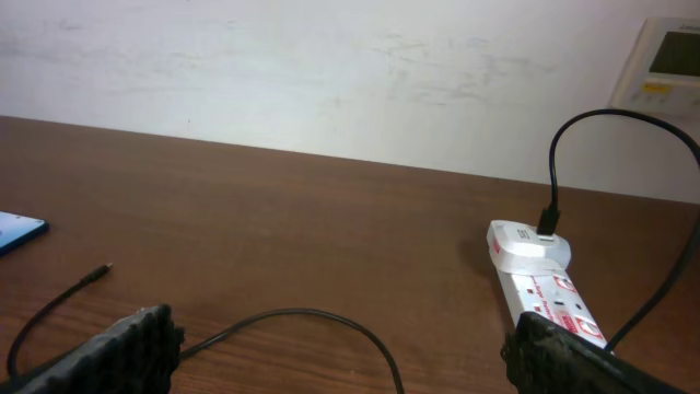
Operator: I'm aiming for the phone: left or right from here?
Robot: Left
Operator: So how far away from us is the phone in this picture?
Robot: 376 millimetres
